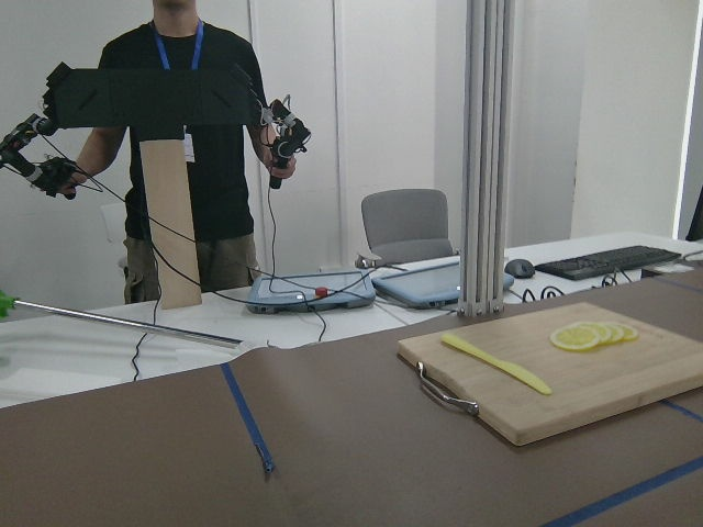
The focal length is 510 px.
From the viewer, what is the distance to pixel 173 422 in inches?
19.86

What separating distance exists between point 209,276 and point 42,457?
2.895ft

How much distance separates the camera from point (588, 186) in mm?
2273

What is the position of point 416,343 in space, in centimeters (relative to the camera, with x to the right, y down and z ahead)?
(7.7, 9.2, 61.1)

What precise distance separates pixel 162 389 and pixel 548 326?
47.8cm

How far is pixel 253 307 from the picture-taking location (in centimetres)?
96.8

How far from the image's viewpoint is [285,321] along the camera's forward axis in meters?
0.906

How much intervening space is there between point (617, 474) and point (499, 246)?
42.4 centimetres

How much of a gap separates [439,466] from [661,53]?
99.75 inches

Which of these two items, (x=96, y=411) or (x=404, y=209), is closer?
(x=96, y=411)

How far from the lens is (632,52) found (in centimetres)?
222.6

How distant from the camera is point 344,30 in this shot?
2460 mm

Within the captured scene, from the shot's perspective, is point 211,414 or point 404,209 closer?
point 211,414

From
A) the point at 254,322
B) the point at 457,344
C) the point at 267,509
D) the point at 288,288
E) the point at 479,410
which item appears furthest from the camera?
the point at 288,288

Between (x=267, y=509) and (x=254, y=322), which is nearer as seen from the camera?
(x=267, y=509)

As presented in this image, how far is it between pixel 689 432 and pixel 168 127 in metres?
0.959

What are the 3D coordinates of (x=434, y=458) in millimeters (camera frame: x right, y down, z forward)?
(66, 154, 408)

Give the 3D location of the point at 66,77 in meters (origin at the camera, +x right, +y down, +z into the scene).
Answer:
(-0.544, -0.360, 0.969)

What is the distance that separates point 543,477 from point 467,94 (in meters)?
0.503

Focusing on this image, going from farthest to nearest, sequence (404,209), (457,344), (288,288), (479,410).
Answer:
1. (404,209)
2. (288,288)
3. (457,344)
4. (479,410)

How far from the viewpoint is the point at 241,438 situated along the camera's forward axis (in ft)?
1.529

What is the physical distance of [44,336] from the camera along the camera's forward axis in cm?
99.5

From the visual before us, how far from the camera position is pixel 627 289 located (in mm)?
843
